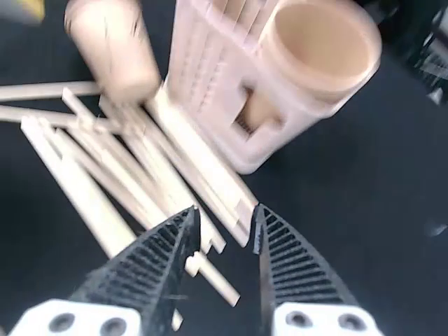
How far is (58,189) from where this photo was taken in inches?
11.61

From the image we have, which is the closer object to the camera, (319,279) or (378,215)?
(319,279)

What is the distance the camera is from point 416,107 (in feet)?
1.388

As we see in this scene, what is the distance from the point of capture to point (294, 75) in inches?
8.23

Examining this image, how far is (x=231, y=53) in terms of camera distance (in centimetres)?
23.3

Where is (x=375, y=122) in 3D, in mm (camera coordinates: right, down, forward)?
(195, -52, 401)

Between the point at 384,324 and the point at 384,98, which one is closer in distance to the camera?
the point at 384,324

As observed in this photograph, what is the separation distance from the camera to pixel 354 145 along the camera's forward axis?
38.6cm

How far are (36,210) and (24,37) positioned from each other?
17.5 centimetres

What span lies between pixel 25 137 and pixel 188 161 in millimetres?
154

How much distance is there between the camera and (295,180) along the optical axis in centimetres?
35.5

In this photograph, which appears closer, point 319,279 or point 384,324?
point 319,279

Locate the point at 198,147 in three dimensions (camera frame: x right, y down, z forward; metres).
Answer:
(-0.024, -0.017, 0.335)

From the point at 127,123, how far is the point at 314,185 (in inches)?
8.42

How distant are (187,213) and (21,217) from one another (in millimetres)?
226

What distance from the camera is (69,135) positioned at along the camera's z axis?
307 mm

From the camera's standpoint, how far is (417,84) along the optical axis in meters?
0.433
